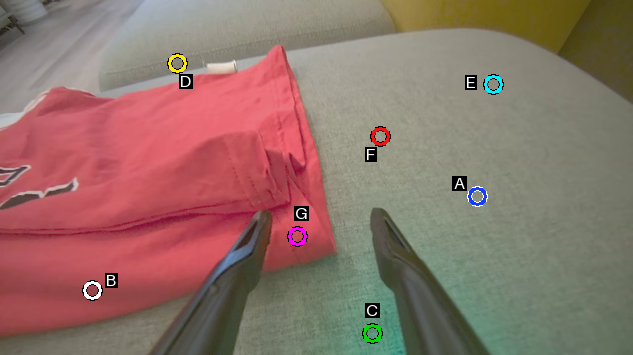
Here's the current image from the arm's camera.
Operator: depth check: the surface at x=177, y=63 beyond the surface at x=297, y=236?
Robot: Yes
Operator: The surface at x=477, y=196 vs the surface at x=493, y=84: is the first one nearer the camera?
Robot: Yes
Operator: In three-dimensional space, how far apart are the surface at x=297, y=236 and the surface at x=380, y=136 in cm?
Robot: 9.9 cm
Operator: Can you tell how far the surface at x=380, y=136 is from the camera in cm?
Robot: 16.9 cm
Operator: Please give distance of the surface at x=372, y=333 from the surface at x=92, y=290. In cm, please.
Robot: 12.8 cm
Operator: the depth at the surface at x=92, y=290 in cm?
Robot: 10.8 cm
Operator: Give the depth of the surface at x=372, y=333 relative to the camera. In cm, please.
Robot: 10.3 cm
